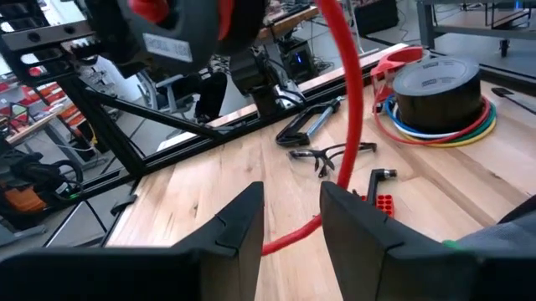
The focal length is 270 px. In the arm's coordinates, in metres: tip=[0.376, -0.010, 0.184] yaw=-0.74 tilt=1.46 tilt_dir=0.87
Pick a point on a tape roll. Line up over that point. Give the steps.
Tape roll: at (436, 84)
Spot straight below the gripper: below the image
Gap right in the image ~ 0.197 m
Gap up in the image ~ 0.281 m
Image right, in the arm's axes = (cos(yaw), sin(yaw)) = (cos(-0.74), sin(-0.74)) = (0.738, -0.674)
Image up, in the arm's axes = (-sin(yaw), cos(yaw)) = (0.674, 0.738)
Move = gap right * image right + gap up * image up = 0.197 * (0.738, -0.674) + 0.281 * (0.674, 0.738) = (0.335, 0.075) m
New position = tip + move = (0.376, -0.010) + (0.335, 0.075) = (0.711, 0.065) m
Length of the move = sqrt(0.335**2 + 0.075**2) = 0.343 m
Lined up to begin with (within 0.02 m)? 0.343 >= 0.02, so no
